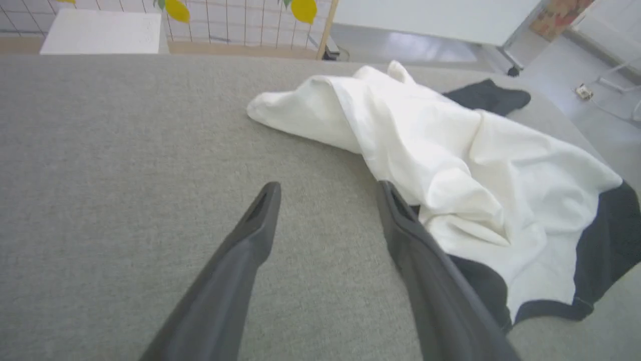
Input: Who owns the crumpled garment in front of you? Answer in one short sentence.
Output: I can't tell from the photo who owns it.
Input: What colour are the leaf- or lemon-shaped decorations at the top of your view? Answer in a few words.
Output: Mostly yellow
Input: depth of the grey fabric table at column 124, row 150
Output: 7.1 inches
Input: Does the gap between the lens and point column 204, row 34 exceed 12 inches? (Y/N)
Output: Y
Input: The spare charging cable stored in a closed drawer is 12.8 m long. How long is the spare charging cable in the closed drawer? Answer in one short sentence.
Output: The spare charging cable is 12.8 m long.
Input: So how far away from us is point column 103, row 232 in this picture?
Output: 5.8 inches
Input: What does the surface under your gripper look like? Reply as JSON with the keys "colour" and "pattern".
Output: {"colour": "grey", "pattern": "plain"}
